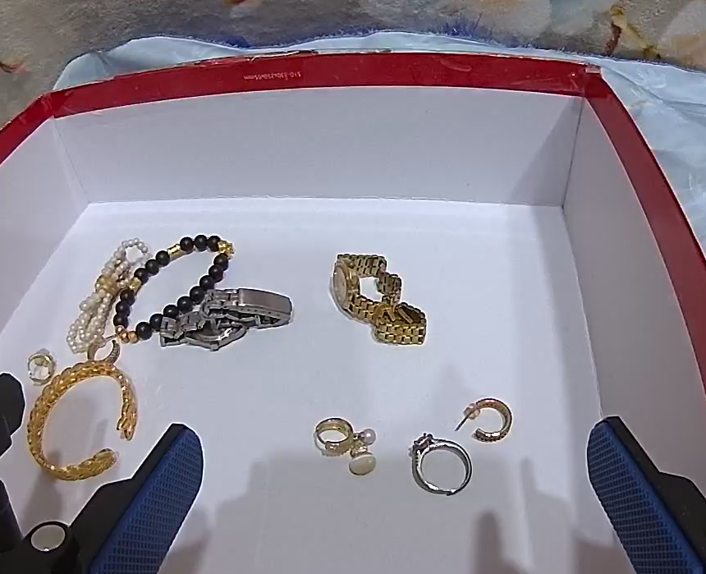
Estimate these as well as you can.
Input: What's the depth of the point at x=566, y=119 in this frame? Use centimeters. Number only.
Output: 24
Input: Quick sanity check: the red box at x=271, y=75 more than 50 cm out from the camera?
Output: No.
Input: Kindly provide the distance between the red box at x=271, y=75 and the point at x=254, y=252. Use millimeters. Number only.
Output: 97
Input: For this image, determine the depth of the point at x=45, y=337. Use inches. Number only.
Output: 10
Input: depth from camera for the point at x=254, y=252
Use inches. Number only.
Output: 11
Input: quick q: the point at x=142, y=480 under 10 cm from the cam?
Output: Yes.
